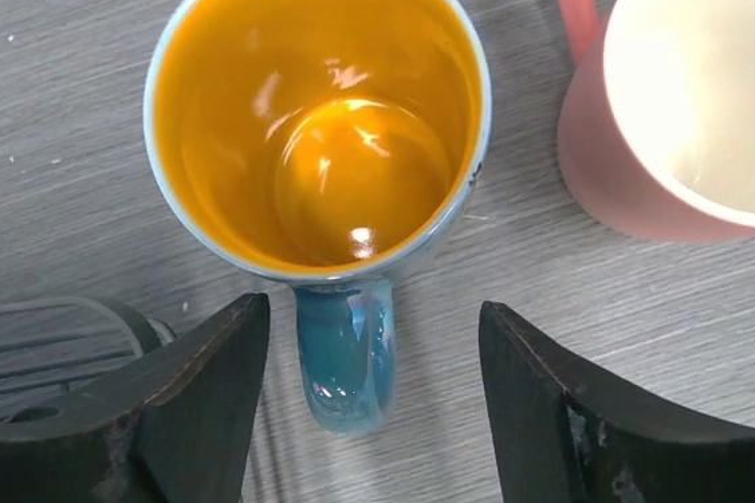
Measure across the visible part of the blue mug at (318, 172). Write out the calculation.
Actual span: about 7.9 cm
Endpoints: (143, 108), (455, 223)
Apparent span = sqrt((455 - 143)^2 + (223 - 108)^2) = 333 px
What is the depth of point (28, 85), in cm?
26.7
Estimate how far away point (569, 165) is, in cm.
20.5
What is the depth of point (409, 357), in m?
0.244
